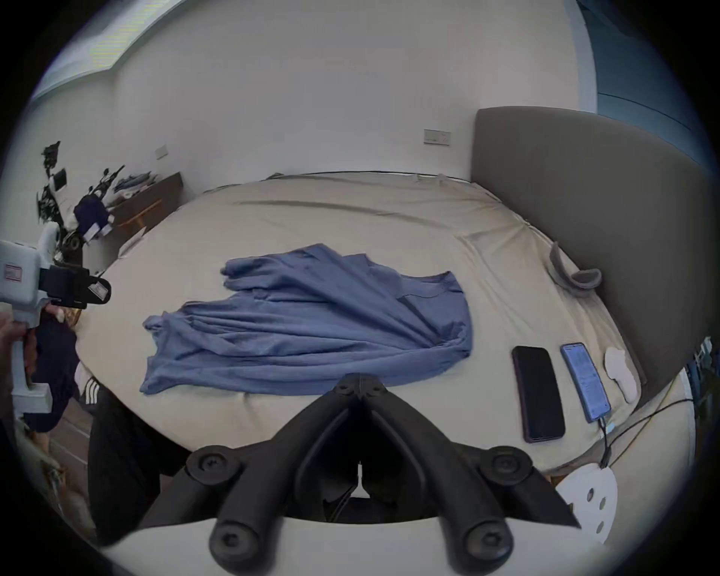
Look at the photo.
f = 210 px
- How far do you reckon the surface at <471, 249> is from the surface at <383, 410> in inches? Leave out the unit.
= 21.1
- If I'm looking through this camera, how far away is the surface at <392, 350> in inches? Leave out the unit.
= 11.4
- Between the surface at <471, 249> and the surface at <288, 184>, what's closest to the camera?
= surface at <471, 249>
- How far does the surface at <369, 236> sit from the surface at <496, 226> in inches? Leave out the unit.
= 18.0
